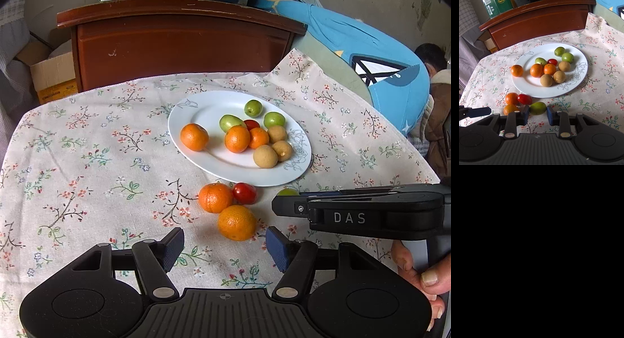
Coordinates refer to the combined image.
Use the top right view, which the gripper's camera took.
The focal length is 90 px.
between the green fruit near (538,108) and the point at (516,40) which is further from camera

point at (516,40)

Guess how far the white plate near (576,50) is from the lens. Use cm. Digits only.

25.3

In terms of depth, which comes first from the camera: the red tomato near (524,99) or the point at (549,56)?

red tomato near (524,99)

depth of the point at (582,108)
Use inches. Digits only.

6.4

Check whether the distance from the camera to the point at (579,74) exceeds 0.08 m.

yes

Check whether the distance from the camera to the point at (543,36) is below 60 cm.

yes

